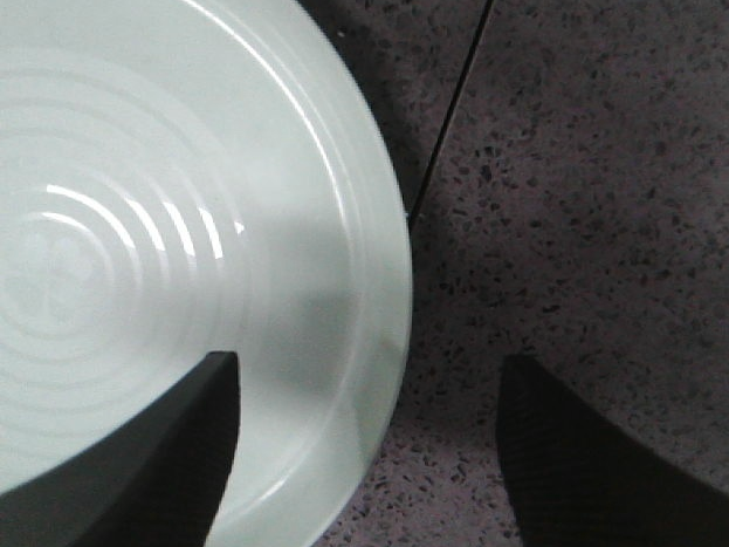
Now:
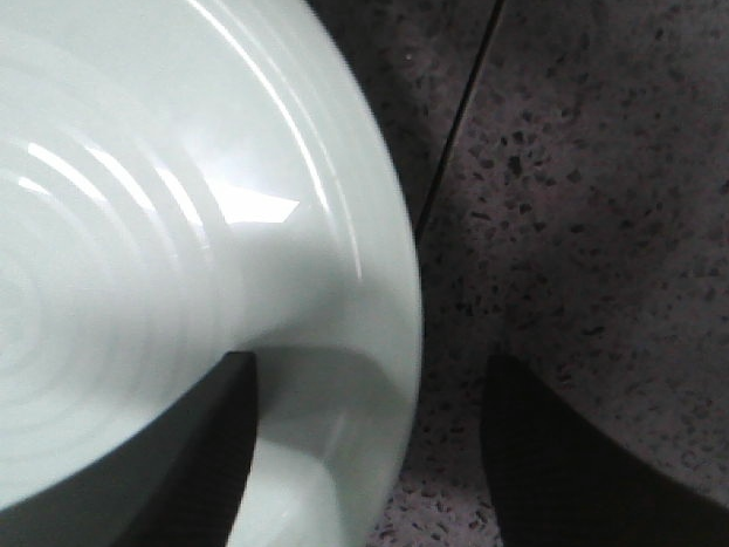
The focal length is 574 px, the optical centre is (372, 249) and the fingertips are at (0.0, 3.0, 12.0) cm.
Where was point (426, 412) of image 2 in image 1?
[415, 377]
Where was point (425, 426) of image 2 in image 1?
[414, 389]
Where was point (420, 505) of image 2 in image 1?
[410, 459]
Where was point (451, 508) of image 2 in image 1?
[435, 463]
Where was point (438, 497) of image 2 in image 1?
[425, 452]
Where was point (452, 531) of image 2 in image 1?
[436, 483]
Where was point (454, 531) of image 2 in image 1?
[438, 483]
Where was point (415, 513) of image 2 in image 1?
[406, 467]
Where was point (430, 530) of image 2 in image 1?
[418, 482]
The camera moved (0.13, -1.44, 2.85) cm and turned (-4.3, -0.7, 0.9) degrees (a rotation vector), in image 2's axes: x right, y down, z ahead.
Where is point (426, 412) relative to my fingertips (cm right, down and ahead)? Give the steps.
Same point in image 1: (415, 377)
Lens distortion: small
Without the rotation = (415, 377) rotated by (4.3, 0.7, -0.9) degrees = (423, 332)
Parallax in y = 332 - 412 = -80 px
Pixels from centre = 332 - 249 = 83 px
Depth = (focal length × move down - pixels from centre × move ahead) / parallax = (574 × (-1.44) - 83 × 2.85) / (-80) = (-826.56 - 236.55) / (-80) = -1063.11 / (-80) = 13.3 cm
Right of the camera = (x - centre x) × depth / focal length = (426 - 372) × 13.3 / 574 = 1.3 cm
Down from the camera = (y - centre y) × depth / focal length = (412 - 249) × 13.3 / 574 = 3.8 cm
Offset = (right, down, depth) - fingertips = (1.3, 3.8, 13.3) - (0.0, 3.0, 12.0) = (1.3, 0.8, 1.3) cm
Between the fingers? maybe
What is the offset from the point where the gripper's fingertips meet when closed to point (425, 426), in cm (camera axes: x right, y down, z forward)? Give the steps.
Same point in image 1: (414, 389)
Lens distortion: small
Without the rotation = (414, 389) rotated by (4.3, 0.7, -0.9) degrees = (422, 343)
Parallax in y = 343 - 426 = -83 px
Pixels from centre = 343 - 249 = 94 px
Depth = (focal length × move down - pixels from centre × move ahead) / parallax = (574 × (-1.44) - 94 × 2.85) / (-83) = (-826.56 - 267.9) / (-83) = -1094.46 / (-83) = 13.2 cm
Right of the camera = (x - centre x) × depth / focal length = (425 - 372) × 13.2 / 574 = 1.2 cm
Down from the camera = (y - centre y) × depth / focal length = (426 - 249) × 13.2 / 574 = 4.1 cm
Offset = (right, down, depth) - fingertips = (1.2, 4.1, 13.2) - (0.0, 3.0, 12.0) = (1.2, 1.1, 1.2) cm
Between the fingers? maybe
